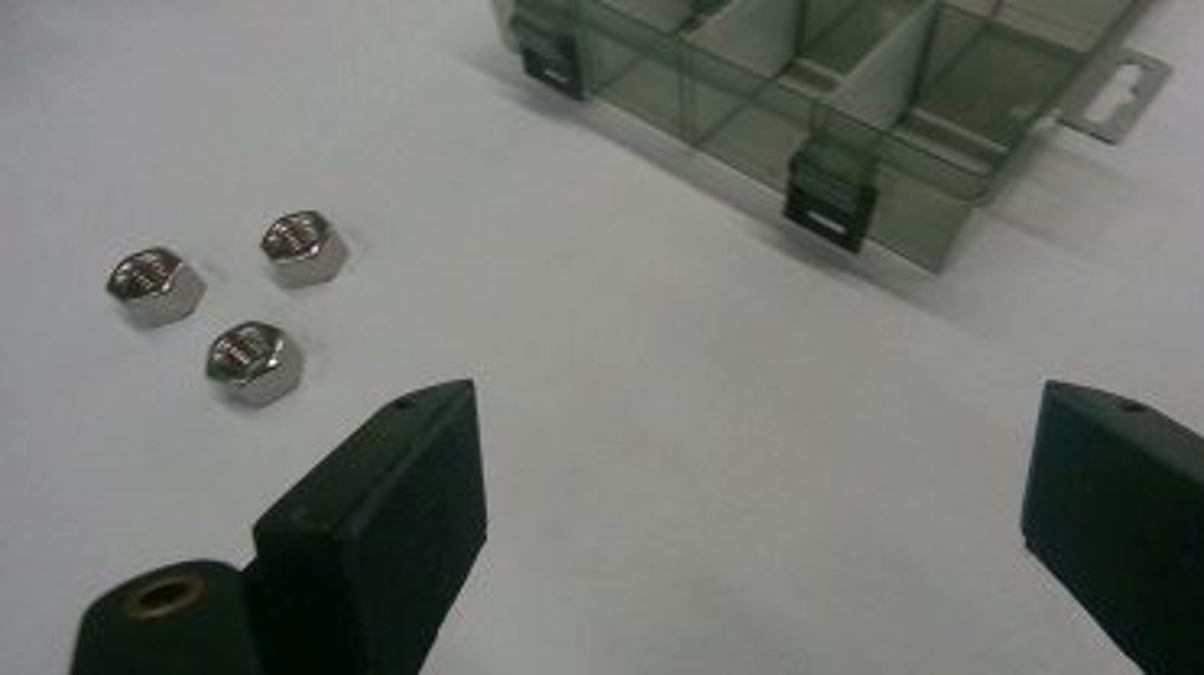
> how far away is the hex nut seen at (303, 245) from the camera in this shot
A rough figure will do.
The camera is 22cm from the hex nut seen at (303, 245).
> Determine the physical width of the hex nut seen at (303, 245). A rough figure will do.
About 2cm, judging by the image.
